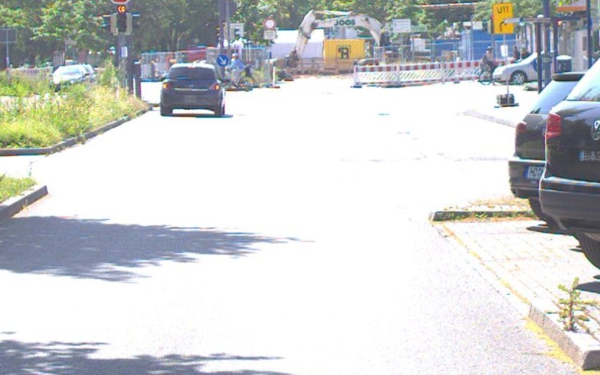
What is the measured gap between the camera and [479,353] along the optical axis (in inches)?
512

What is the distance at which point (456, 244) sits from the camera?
2028 cm

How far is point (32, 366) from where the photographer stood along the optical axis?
1249 centimetres

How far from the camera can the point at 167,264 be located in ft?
61.5

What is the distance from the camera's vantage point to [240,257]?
1929cm

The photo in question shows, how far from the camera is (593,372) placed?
39.7 ft

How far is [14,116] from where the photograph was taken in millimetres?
42497

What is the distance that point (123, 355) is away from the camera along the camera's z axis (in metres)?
12.9

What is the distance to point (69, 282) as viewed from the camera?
56.2 ft
